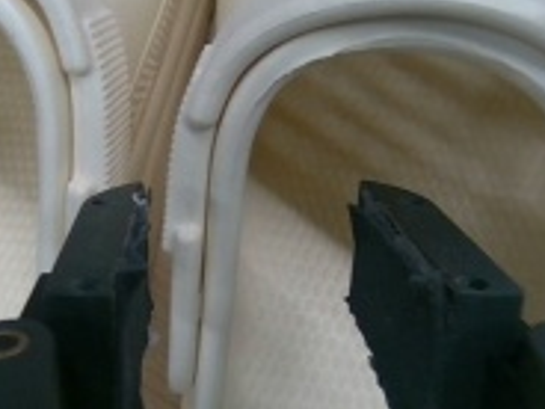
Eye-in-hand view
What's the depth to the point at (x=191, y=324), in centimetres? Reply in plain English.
The estimated depth of the point at (x=191, y=324) from the camera is 11.9 cm.

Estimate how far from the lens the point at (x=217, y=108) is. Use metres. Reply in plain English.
The point at (x=217, y=108) is at a depth of 0.103 m.

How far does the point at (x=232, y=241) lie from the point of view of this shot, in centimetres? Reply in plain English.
From the viewpoint of this photo, the point at (x=232, y=241) is 11.5 cm away.

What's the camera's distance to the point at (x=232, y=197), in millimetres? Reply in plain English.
The point at (x=232, y=197) appears at a camera distance of 110 mm.

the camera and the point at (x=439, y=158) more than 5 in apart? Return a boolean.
True

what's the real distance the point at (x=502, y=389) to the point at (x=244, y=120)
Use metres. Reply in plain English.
The distance separating the point at (x=502, y=389) and the point at (x=244, y=120) is roughly 0.053 m.

